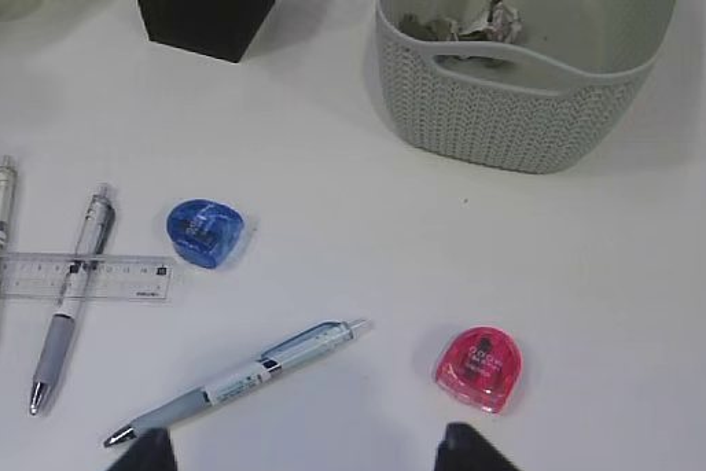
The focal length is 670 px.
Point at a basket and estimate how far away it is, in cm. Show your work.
Pixel: (511, 103)
Opposite edges: (379, 87), (642, 87)
Size in the image = 642 − 379 = 263 px
Actual size ≈ 13.9 cm
Distance = focal length × actual size / size in the image = 670 × 13.9 / 263 = 35.4 cm
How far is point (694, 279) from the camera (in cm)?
37.3
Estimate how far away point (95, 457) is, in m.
0.34
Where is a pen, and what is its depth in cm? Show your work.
Pixel: (235, 382)
Opposite edges: (107, 447), (361, 319)
Size in the image = √((361 − 107)² + (447 − 319)²) = 284 px
Actual size ≈ 14.7 cm
Distance = focal length × actual size / size in the image = 670 × 14.7 / 284 = 34.7 cm
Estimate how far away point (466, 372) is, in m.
0.34
